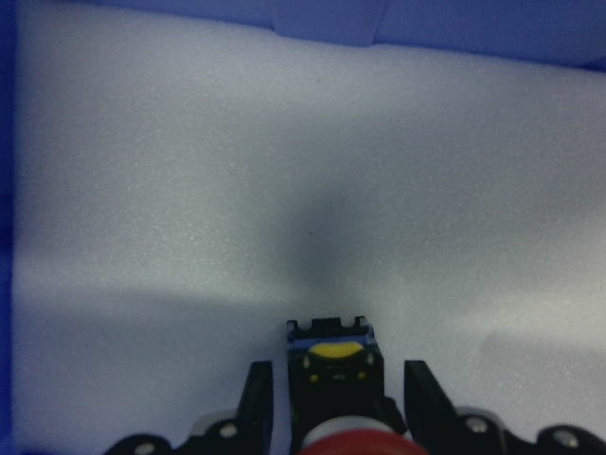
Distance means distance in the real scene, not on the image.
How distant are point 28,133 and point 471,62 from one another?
161 millimetres

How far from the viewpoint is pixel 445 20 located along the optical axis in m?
0.129

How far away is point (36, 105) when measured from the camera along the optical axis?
16.0cm

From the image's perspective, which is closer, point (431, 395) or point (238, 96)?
point (431, 395)

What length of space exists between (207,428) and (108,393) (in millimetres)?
83

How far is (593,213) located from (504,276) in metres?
0.039

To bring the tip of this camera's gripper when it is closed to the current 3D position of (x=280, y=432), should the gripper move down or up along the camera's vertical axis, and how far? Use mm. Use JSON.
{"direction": "down", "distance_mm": 24}

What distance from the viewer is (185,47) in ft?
0.513

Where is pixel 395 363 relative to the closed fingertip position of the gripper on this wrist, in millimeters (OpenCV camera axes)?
(23, -5, 10)

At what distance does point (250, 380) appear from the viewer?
142 millimetres

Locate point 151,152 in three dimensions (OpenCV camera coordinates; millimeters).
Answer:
(-57, -28, 162)

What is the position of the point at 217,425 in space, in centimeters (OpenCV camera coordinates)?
(-2.2, 5.0, 11.2)

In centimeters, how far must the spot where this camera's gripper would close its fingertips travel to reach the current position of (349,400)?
2.6

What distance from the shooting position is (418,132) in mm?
159

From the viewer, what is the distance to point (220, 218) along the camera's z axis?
165mm

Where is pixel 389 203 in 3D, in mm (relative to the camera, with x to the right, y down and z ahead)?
(31, -9, 163)

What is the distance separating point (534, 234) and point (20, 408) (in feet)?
0.693

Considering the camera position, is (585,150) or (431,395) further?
(585,150)

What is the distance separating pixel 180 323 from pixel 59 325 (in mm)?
47

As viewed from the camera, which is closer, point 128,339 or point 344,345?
point 344,345

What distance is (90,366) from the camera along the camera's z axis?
6.82 inches

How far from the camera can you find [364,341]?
0.486 ft

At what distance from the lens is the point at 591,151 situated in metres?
0.158

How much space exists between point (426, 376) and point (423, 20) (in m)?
0.110

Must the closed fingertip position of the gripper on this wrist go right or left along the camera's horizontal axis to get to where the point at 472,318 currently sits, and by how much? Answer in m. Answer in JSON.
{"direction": "right", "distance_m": 0.052}
